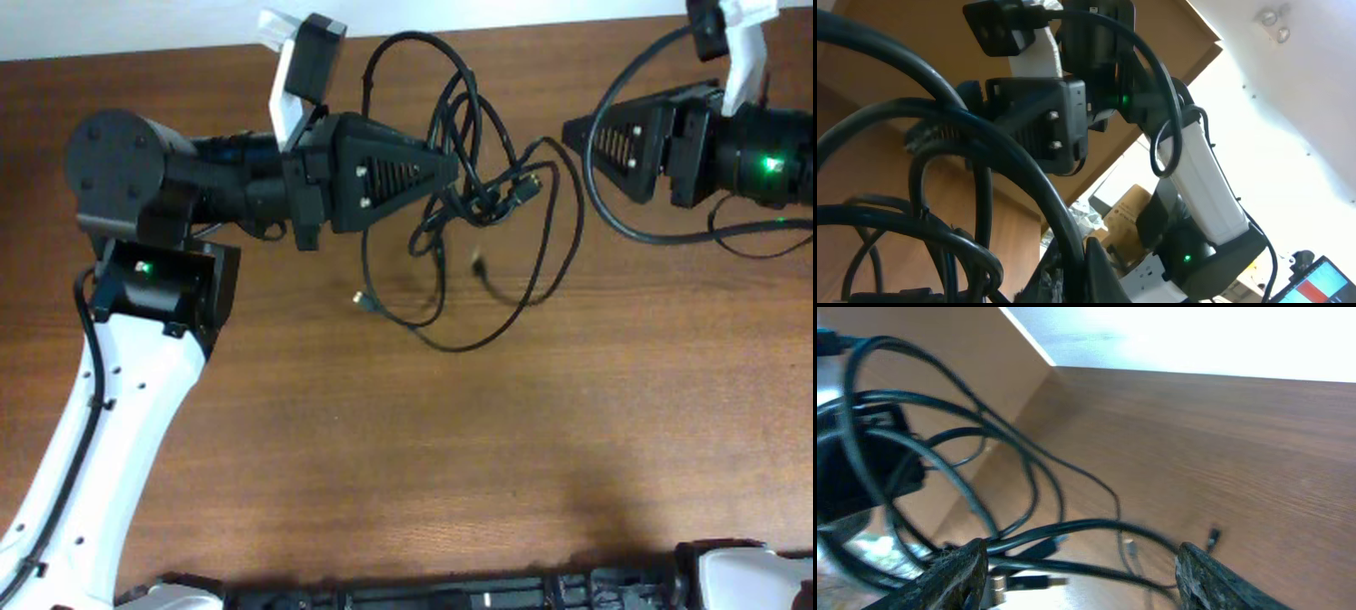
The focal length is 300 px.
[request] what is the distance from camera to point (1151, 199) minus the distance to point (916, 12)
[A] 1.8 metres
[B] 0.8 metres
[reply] A
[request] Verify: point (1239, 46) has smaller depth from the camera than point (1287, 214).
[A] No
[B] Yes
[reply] B
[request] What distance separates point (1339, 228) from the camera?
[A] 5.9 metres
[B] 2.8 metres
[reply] B
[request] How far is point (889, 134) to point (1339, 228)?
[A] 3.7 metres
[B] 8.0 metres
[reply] A
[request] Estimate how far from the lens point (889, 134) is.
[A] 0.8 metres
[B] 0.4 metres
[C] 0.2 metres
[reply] A
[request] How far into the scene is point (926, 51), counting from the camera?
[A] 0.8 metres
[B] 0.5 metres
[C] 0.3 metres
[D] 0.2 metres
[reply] A
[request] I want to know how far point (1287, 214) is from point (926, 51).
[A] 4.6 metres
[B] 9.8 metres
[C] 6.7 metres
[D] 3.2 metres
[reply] D
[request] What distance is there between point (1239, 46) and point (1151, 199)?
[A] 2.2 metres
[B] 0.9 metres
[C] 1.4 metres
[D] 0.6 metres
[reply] C
